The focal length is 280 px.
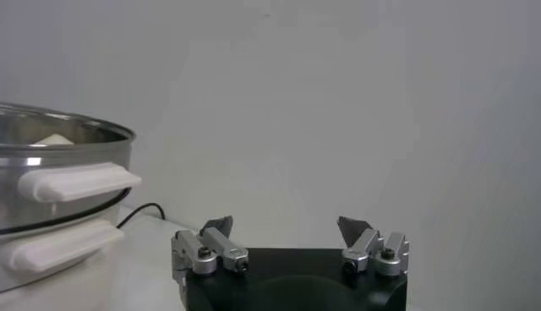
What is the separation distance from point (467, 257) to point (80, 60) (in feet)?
2.983

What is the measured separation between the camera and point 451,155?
44.7 cm

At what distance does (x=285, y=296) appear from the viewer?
0.413 ft

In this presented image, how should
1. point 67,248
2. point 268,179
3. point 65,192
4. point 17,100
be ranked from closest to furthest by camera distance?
point 65,192 → point 67,248 → point 268,179 → point 17,100

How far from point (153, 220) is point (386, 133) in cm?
51.0

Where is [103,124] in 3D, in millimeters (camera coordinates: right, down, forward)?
(-258, -52, 422)

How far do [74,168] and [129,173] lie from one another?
0.049 meters

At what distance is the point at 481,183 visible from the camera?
1.437 feet

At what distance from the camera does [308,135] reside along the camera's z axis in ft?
1.698

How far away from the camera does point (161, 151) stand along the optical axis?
0.621 metres

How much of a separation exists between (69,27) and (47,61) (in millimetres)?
111

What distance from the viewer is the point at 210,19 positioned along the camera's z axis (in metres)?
0.560

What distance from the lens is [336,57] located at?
1.608 ft

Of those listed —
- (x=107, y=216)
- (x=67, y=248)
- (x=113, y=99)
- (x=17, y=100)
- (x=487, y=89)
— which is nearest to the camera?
(x=67, y=248)

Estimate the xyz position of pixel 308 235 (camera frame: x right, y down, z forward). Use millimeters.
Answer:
(68, 147, 537)

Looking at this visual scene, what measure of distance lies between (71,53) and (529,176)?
96.2cm

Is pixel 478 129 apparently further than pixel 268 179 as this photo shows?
No

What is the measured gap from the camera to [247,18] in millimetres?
537

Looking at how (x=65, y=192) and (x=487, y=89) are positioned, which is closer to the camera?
(x=65, y=192)

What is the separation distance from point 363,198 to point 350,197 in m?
0.023

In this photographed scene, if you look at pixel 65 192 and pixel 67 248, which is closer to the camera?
pixel 65 192

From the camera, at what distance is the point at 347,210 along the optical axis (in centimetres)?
50.9

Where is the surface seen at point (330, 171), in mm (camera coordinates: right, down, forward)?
(103, 22, 511)
